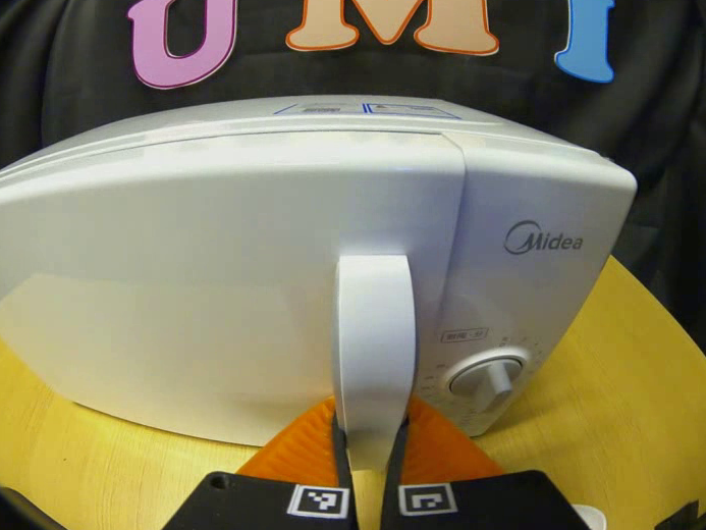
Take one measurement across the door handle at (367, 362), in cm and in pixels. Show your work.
Real size ≈ 2.1 cm
Edge pixels: (333, 362), (416, 362)
Apparent size = 416 − 333 = 83 px
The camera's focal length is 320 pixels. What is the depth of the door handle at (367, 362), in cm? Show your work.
Depth = focal length × real size / apparent size = 320 × 2.1 / 83 = 8.1 cm
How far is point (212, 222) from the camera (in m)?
0.079
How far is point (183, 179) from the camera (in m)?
0.071
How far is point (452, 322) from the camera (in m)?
0.109
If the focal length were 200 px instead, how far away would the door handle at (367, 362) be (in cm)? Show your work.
Depth = focal length × real size / apparent size = 200 × 2.1 / 83 = 5.1 cm
